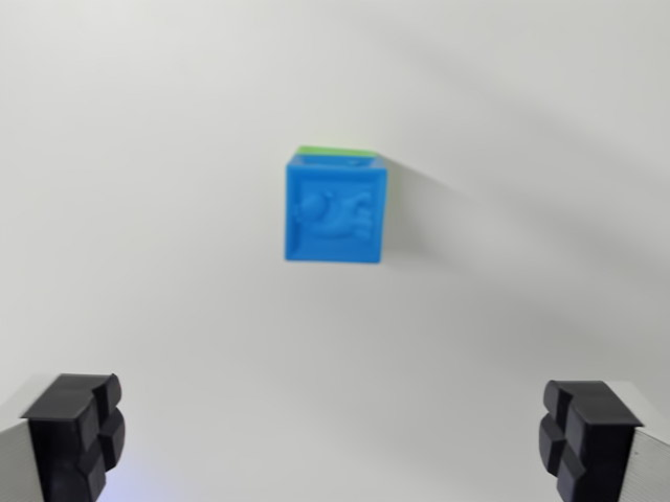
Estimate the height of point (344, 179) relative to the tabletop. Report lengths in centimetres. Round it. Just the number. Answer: 10
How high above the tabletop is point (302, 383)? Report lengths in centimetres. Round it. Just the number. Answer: 0
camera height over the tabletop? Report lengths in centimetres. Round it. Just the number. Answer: 38
